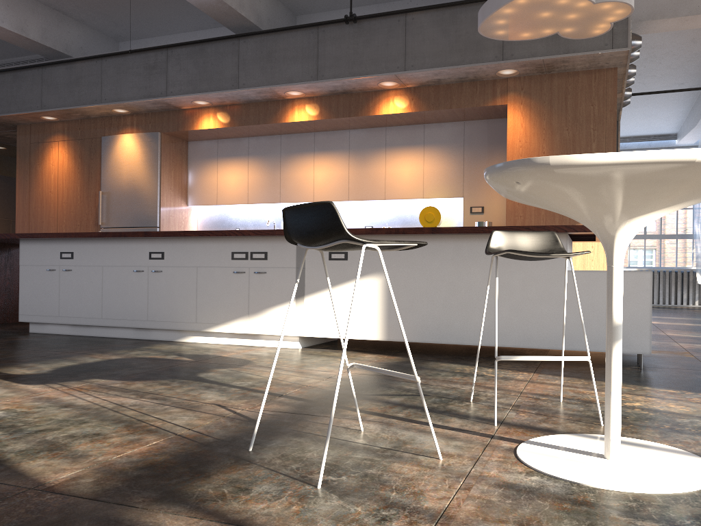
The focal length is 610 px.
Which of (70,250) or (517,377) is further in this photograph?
(70,250)

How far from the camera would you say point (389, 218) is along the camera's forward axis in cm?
768

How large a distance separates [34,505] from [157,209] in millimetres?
6799

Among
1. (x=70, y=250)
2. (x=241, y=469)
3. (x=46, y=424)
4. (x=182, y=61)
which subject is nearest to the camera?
(x=241, y=469)

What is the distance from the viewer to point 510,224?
639 centimetres

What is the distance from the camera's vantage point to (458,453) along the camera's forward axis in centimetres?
207

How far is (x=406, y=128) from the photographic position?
24.2 feet

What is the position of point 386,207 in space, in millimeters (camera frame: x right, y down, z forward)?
(128, -868, 7696)

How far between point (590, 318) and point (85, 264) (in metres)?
4.44

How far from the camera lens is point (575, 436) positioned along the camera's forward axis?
229cm

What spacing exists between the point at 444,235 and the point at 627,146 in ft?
39.0

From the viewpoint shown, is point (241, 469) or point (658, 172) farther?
point (241, 469)

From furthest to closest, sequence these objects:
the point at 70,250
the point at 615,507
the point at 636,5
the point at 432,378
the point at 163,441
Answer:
the point at 636,5 > the point at 70,250 > the point at 432,378 > the point at 163,441 > the point at 615,507

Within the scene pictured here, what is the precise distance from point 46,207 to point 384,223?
192 inches

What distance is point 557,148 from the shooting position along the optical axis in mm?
6229

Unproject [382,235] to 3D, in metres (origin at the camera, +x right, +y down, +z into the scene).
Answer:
(0.05, -0.31, 4.59)

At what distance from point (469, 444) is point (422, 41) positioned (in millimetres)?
5045

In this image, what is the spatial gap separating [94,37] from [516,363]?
754cm

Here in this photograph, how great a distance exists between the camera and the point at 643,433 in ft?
7.77

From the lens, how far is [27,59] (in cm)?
947

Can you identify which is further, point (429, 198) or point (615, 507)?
point (429, 198)

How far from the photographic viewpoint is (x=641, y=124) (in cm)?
1320

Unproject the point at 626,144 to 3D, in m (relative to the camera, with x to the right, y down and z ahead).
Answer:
(6.02, -3.19, 14.63)
